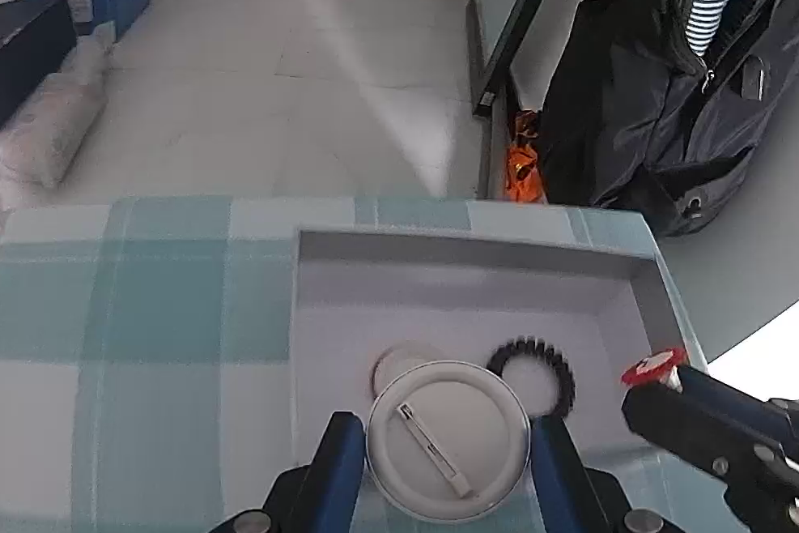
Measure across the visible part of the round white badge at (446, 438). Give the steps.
Actual size ≈ 4.1 cm
Opposite edges: (443, 522), (449, 360)
Size in pixels = √((449 - 443)² + (522 - 360)²) = 162 px
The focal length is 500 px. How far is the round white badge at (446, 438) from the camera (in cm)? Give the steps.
Distance from the camera = focal length · actual size / size in pixels = 500 · 4.1 / 162 = 12.7 cm
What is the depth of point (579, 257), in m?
0.240
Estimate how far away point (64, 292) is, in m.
0.203
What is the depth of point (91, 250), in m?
0.219
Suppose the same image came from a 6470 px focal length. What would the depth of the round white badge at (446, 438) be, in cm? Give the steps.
Distance from the camera = focal length · actual size / size in pixels = 6470 · 4.1 / 162 = 163.7 cm
